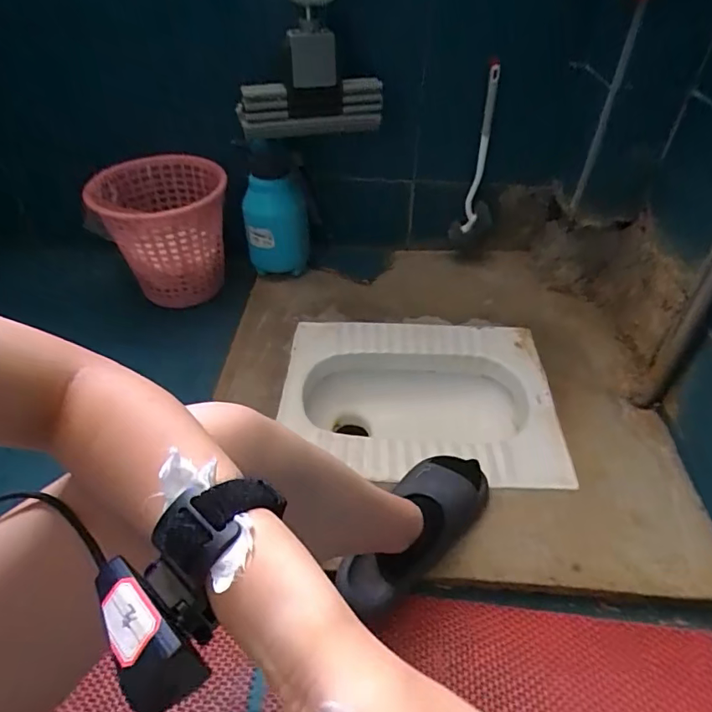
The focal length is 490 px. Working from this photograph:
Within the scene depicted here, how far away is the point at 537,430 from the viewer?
845 mm

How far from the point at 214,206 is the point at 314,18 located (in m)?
0.40

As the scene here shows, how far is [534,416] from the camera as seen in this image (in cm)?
87.5

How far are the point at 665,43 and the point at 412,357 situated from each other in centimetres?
67.1

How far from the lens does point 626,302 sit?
984 millimetres

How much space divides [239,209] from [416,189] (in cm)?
40.1

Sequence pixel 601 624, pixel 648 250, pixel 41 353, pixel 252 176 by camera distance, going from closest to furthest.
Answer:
pixel 41 353 → pixel 601 624 → pixel 648 250 → pixel 252 176

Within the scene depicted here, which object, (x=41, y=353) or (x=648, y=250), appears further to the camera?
(x=648, y=250)

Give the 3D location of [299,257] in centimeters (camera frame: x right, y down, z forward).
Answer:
(-12.9, -22.5, 112.8)

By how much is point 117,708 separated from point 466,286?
978 millimetres

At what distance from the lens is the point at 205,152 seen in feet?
3.67

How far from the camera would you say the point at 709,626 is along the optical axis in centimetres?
65.0

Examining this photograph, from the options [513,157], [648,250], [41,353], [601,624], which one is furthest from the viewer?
[513,157]

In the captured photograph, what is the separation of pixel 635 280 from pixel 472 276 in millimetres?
341

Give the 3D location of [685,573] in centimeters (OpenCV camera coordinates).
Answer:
(44.9, 29.6, 67.1)

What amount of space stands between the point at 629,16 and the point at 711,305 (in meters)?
0.46

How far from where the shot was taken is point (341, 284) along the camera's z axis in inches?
44.71

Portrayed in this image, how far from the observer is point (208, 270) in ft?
3.63

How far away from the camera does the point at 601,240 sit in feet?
3.41

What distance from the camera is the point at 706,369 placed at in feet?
2.51

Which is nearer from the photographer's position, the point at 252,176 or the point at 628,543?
the point at 628,543

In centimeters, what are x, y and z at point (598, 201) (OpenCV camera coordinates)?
(49.6, -31.6, 100.7)
